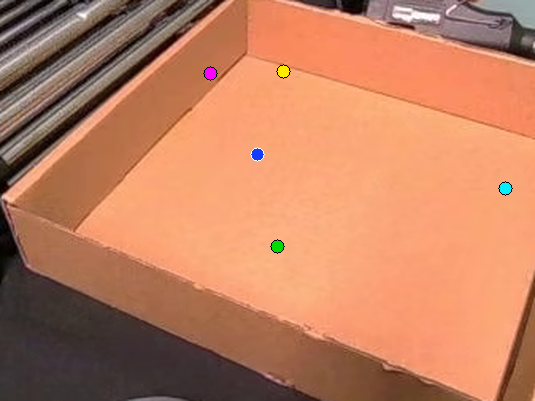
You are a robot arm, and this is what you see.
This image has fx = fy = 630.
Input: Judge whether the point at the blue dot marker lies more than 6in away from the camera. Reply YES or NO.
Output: YES.
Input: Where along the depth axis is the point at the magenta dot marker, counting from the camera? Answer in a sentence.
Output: Seen from the camera, the point at the magenta dot marker lies at a depth of 14.0in.
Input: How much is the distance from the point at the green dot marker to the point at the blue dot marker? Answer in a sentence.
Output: From the point at the green dot marker to the point at the blue dot marker it is 2.5in.
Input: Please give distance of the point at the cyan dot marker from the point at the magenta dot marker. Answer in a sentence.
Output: Going straight from the point at the cyan dot marker to the point at the magenta dot marker covers 6.5in.
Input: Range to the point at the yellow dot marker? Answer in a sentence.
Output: In camera coordinates, the point at the yellow dot marker has a depth of 14.8in.
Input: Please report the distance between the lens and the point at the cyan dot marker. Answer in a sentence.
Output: The range from the camera to the point at the cyan dot marker is 12.0in.
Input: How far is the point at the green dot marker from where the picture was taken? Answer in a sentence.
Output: As far as I can tell, the point at the green dot marker is 10.7in from the camera.
